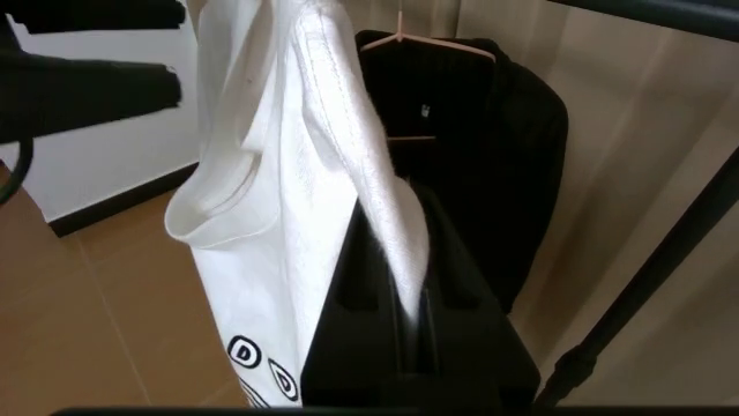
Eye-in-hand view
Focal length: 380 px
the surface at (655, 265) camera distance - 32.8 cm
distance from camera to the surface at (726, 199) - 26.5 cm
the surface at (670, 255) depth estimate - 31.3 cm
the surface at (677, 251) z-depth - 30.7 cm
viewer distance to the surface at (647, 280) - 34.0 cm
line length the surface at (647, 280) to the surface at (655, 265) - 2.0 cm
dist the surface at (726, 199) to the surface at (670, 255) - 6.7 cm
